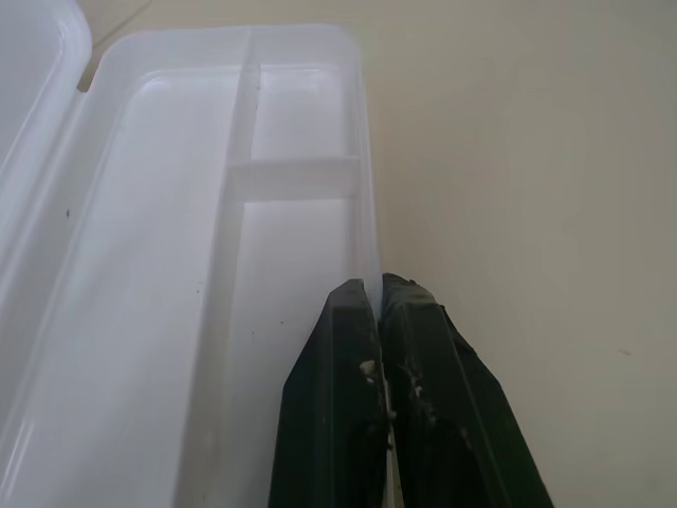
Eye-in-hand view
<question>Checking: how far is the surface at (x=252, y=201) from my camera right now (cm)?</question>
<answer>That's 12.5 cm.</answer>
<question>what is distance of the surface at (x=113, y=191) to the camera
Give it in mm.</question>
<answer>Somewhere near 128 mm.</answer>
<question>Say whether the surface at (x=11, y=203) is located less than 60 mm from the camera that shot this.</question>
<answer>No</answer>
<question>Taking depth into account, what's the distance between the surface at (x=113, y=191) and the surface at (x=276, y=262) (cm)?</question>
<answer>About 5.9 cm.</answer>
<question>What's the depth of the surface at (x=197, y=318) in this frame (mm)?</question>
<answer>Roughly 105 mm from the viewpoint.</answer>
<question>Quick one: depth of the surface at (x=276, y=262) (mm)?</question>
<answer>Depth: 114 mm.</answer>
